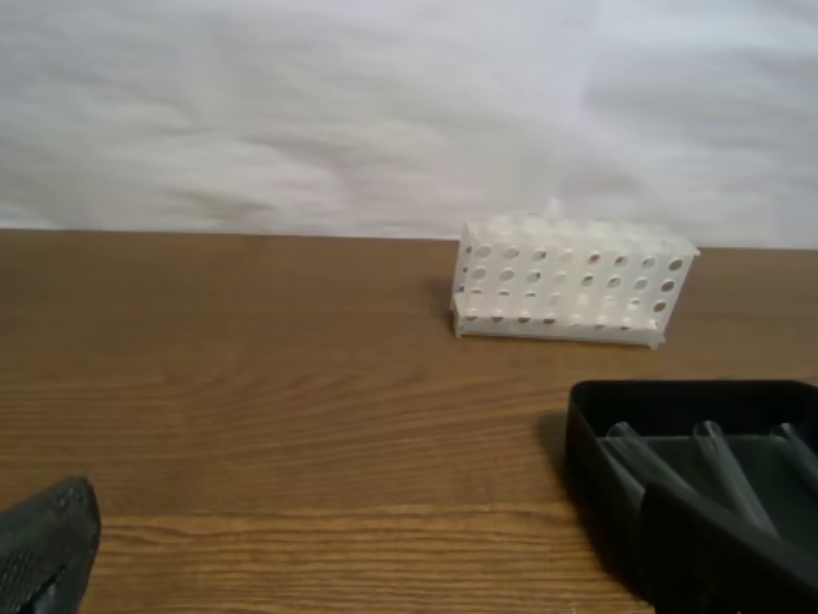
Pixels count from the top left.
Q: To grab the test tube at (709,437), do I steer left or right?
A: right
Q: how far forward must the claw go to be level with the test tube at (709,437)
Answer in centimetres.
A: 23.4 cm
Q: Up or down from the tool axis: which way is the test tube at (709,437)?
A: down
